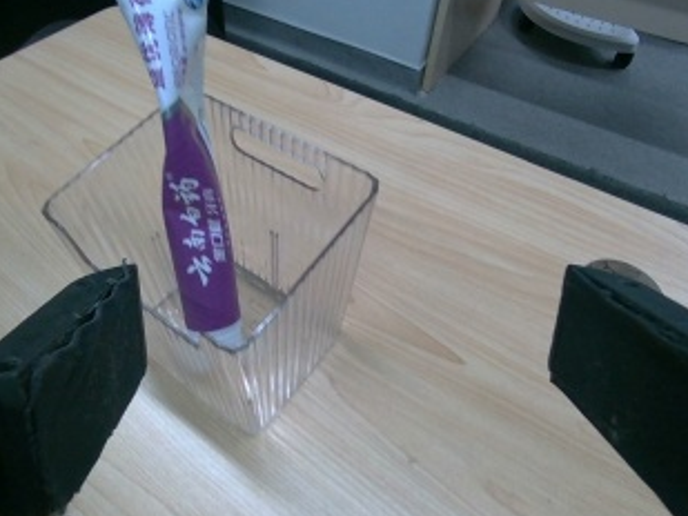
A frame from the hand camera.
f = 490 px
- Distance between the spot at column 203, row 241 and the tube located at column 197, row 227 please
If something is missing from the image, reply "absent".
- 0.7 centimetres
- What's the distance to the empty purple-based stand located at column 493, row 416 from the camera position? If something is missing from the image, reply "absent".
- absent
